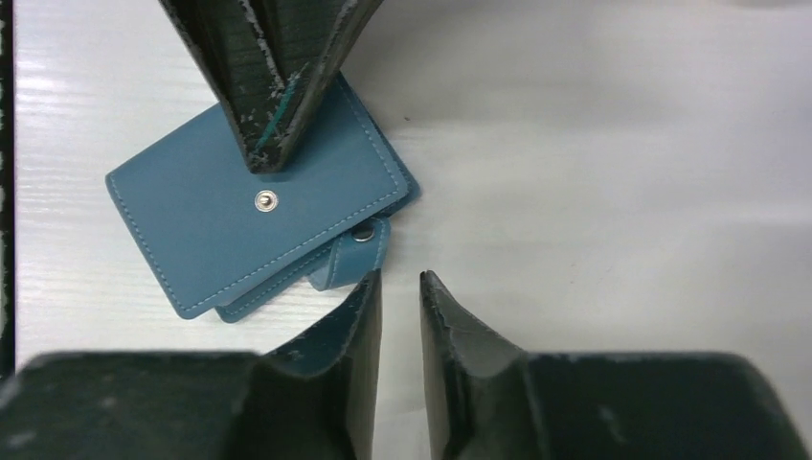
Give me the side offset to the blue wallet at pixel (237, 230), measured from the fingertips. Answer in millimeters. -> 63mm left
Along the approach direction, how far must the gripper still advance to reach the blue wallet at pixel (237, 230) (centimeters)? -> approx. 2.1cm
